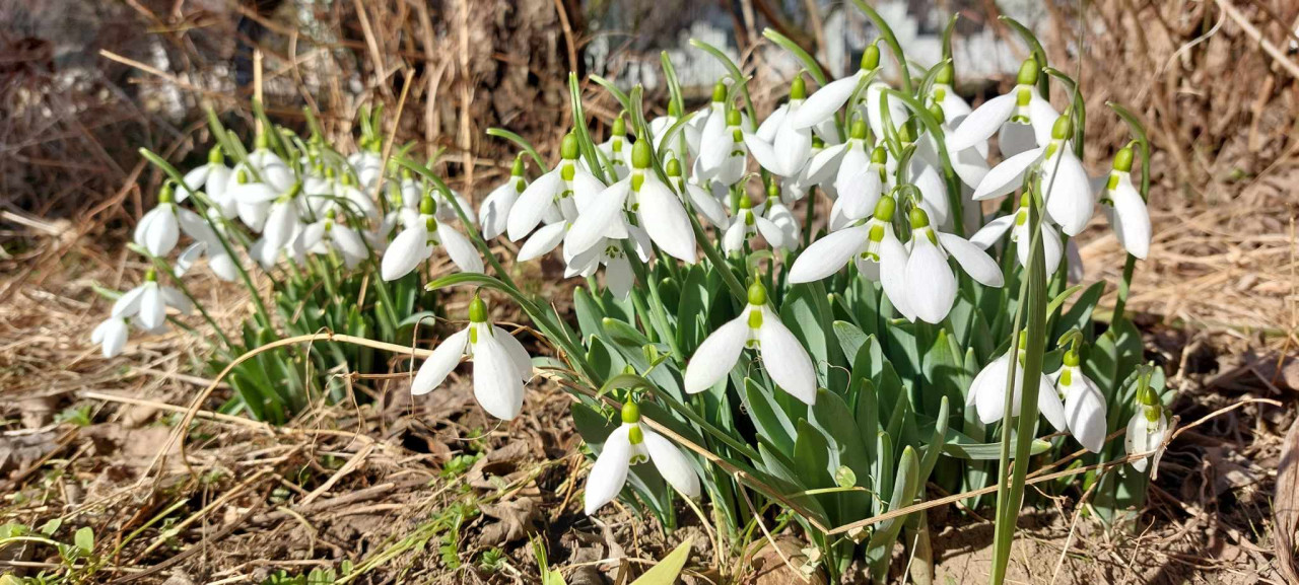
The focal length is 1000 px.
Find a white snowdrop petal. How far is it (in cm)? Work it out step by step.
Pixel: (787, 358)
Opposite edges: (763, 307), (811, 404)
Size in pixels = √((811 − 763)² + (404 − 307)²) = 108 px
Actual size ≈ 2.6 cm
Distance from the camera = focal length × actual size ÷ size in pixels = 1000 × 2.6 ÷ 108 = 24.1 cm
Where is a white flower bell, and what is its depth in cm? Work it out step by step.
Pixel: (641, 207)
Opposite edges: (578, 216), (685, 210)
Size in pixels = √((685 − 578)² + (216 − 210)²) = 107 px
Actual size ≈ 2.6 cm
Distance from the camera = focal length × actual size ÷ size in pixels = 1000 × 2.6 ÷ 107 = 24.3 cm
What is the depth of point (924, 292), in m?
0.238
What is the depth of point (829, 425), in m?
0.282
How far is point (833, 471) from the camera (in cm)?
29.9
